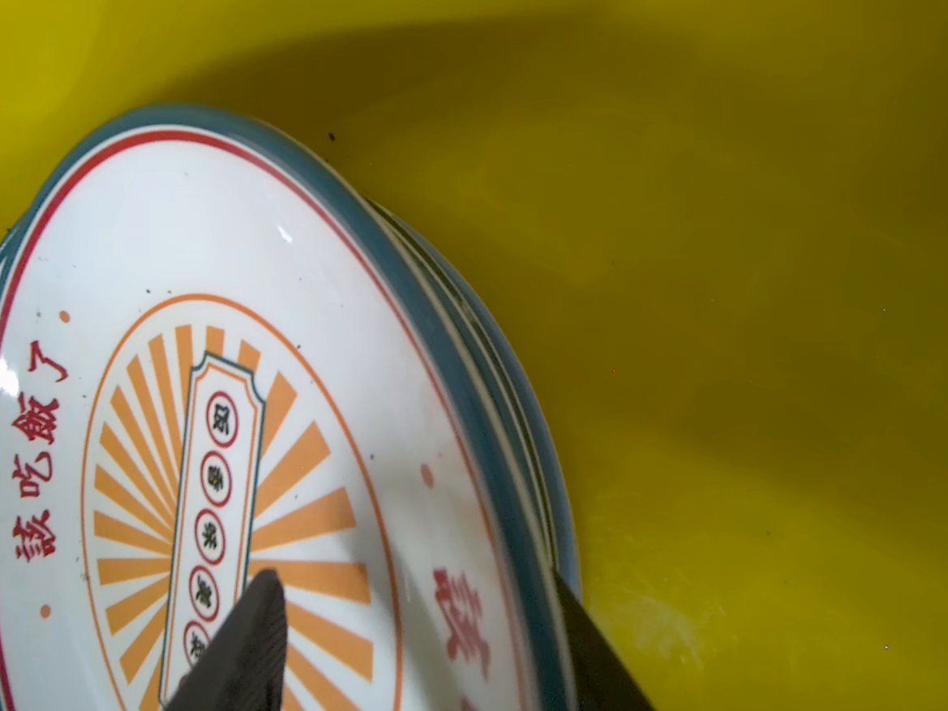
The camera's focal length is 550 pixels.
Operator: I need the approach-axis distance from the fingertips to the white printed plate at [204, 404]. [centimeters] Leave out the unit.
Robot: 4.7
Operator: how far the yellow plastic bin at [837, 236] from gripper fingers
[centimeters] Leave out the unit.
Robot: 11.7
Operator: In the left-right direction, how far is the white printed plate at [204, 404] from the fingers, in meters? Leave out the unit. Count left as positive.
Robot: 0.047
